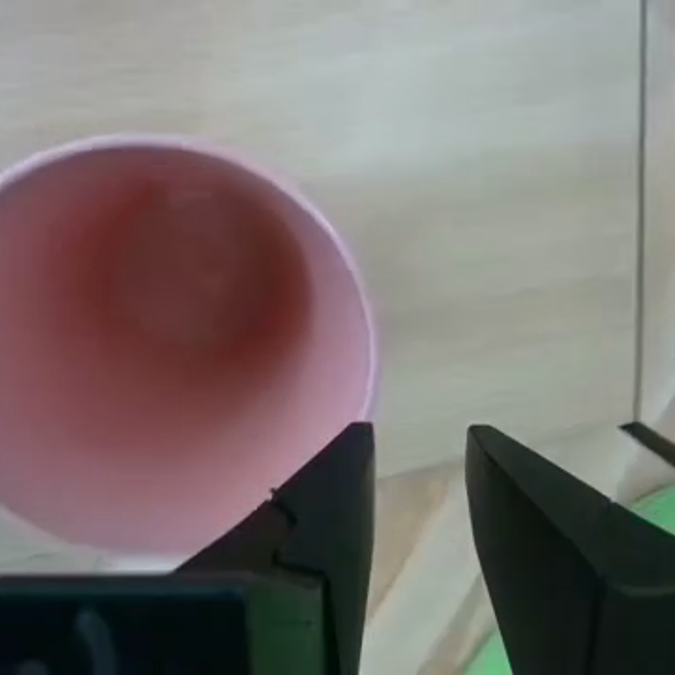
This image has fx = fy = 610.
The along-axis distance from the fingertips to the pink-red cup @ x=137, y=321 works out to 10.2 cm.
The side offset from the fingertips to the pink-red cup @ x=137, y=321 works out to 9.0 cm left.
